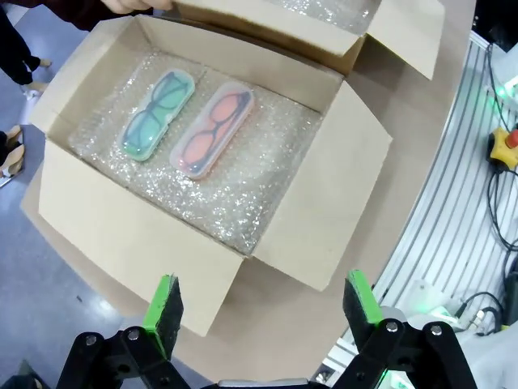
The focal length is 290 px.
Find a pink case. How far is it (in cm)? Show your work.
Position in the image: (214, 129)
Edges: (182, 172), (243, 84)
Apparent size = √((243 - 182)² + (172 - 84)²) = 107 px
Real size ≈ 16.8 cm
Depth = focal length × real size / apparent size = 290 × 16.8 / 107 = 45.5 cm
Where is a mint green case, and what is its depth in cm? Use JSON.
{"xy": [158, 113], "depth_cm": 41.9}
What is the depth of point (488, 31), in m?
1.25
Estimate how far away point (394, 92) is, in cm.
45.4
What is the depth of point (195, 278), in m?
0.30
